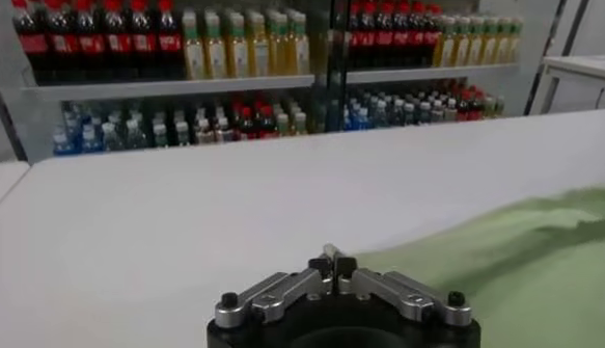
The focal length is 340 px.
(1) Could you estimate how far the spot at pixel (362,52) is from the camera? Use a full sentence.
Solution: The spot at pixel (362,52) has a depth from the camera of 128.8 centimeters.
(2) distance from camera to the spot at pixel (173,279)? Use a full sentence.
Solution: The scene depth at the spot at pixel (173,279) is 28.9 centimeters.
(3) farther from camera: the spot at pixel (249,4) than the spot at pixel (384,158)? (Y/N)
Solution: Y.
(4) depth check: the spot at pixel (418,172) beyond the spot at pixel (74,69)? (Y/N)
Solution: N.
(5) How far away does the spot at pixel (473,217) sit from the point where this was shot? Use a full sentence.
Solution: The distance from the camera to the spot at pixel (473,217) is 37.7 centimeters.
